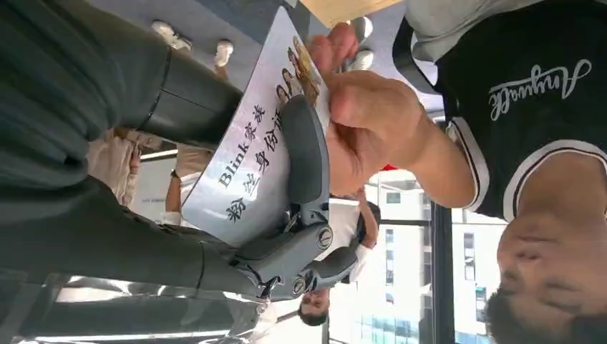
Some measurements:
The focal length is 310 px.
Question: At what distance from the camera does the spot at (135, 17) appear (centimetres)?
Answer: 158.1 cm

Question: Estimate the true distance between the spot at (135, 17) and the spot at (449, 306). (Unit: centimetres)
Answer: 259.9 cm

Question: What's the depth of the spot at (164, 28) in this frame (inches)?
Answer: 63.5 in

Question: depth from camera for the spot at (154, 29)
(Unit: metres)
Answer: 1.616 m

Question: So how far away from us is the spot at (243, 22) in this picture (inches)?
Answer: 66.2 in

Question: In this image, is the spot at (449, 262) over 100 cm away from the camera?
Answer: yes

